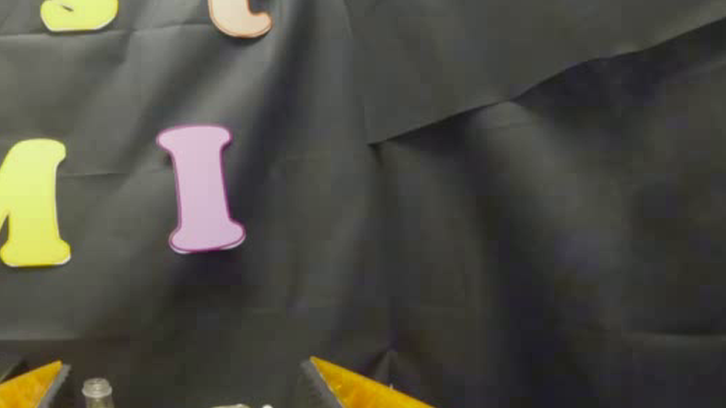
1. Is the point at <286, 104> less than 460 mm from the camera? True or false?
false
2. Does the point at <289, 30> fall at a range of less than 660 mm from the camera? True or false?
false
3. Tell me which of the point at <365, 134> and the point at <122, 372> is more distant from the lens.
the point at <365, 134>
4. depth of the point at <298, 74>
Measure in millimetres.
1121 mm
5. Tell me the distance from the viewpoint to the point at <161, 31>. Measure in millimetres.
946 mm
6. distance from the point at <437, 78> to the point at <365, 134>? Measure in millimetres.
291 mm
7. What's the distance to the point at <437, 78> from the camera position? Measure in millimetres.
955 mm
